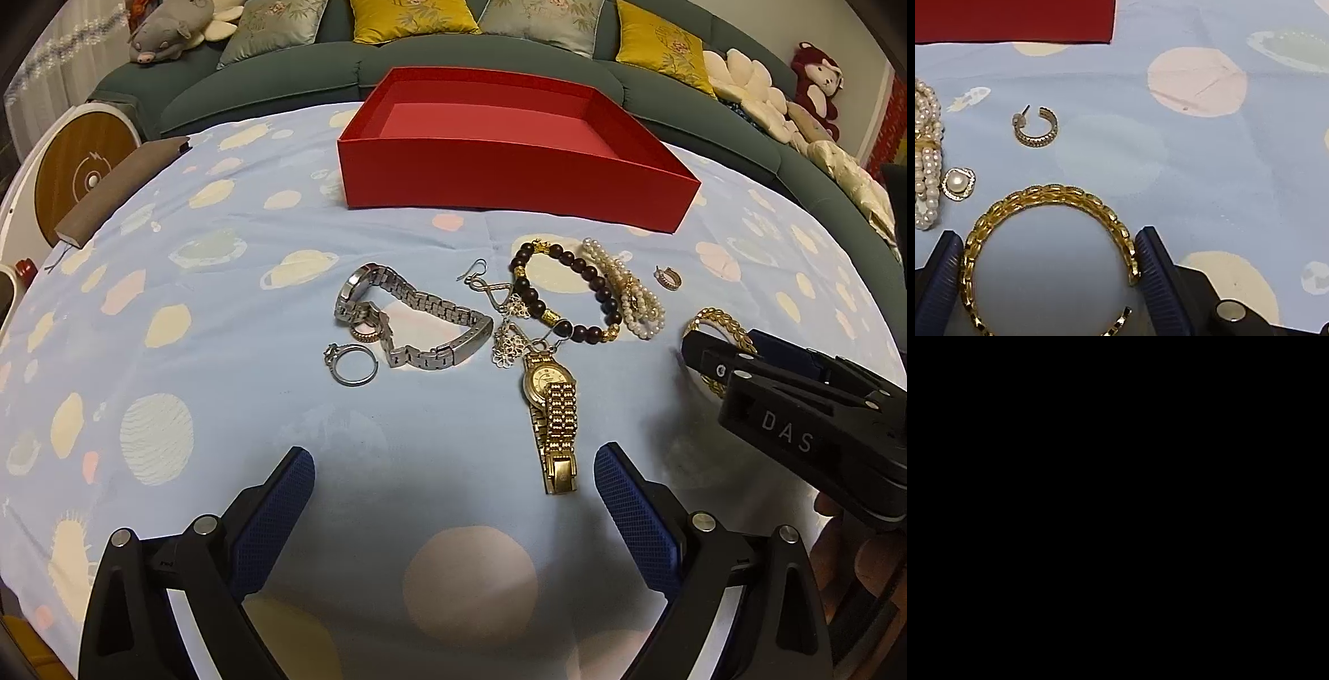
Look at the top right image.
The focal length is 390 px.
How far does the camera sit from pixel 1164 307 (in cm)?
9.5

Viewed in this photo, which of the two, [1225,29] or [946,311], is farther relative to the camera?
[1225,29]

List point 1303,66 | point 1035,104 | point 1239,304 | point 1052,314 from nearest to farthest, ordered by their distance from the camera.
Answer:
point 1239,304 → point 1052,314 → point 1035,104 → point 1303,66

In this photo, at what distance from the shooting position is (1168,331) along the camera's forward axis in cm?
9.0

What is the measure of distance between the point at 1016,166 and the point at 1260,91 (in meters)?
0.117

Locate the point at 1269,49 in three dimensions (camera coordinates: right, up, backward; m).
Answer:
(0.081, 0.061, -0.195)

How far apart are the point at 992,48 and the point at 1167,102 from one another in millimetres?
87

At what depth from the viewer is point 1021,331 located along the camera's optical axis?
110mm

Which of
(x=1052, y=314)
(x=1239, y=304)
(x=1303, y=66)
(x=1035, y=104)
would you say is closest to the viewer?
(x=1239, y=304)

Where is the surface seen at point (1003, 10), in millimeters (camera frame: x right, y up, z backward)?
(-52, 71, -162)

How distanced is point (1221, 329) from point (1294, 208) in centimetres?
8.7

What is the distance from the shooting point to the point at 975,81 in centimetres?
16.4

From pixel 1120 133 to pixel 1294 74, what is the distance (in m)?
0.102

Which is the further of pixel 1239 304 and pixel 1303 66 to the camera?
pixel 1303 66

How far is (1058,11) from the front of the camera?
0.538ft

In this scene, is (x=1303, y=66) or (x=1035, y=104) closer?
(x=1035, y=104)

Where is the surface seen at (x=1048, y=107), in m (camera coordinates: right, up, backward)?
(-0.030, 0.025, -0.162)

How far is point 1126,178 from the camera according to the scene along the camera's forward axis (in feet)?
0.484

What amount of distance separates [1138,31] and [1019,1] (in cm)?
6.3

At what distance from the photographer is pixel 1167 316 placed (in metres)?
0.092

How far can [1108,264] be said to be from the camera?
0.123 metres

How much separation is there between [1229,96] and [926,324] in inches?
5.93

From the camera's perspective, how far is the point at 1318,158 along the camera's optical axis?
161 millimetres
